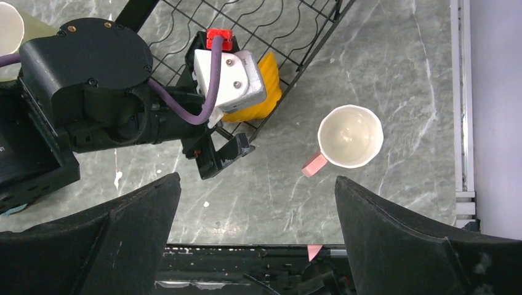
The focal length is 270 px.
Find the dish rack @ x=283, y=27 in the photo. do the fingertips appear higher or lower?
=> The fingertips are lower in the photo.
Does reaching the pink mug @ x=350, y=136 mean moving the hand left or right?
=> Right, I think.
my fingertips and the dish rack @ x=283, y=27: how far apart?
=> The dish rack @ x=283, y=27 is 37.3cm away.
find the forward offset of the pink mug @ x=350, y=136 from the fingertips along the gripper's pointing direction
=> About 19.9cm, forward only.
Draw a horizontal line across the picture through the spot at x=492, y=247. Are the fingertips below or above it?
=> In the picture, the fingertips are above the spot at x=492, y=247.
